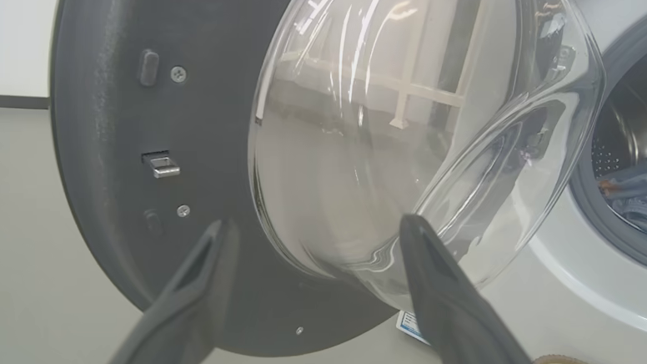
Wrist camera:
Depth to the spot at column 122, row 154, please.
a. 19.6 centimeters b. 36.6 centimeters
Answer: a. 19.6 centimeters
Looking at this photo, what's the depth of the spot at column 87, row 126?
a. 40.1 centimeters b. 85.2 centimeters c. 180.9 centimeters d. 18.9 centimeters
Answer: d. 18.9 centimeters
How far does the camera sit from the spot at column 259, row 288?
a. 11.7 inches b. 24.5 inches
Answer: a. 11.7 inches
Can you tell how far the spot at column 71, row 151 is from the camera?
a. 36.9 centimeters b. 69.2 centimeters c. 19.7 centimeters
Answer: c. 19.7 centimeters
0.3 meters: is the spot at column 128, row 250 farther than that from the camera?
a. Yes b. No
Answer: b. No
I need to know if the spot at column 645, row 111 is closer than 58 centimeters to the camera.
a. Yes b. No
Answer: b. No
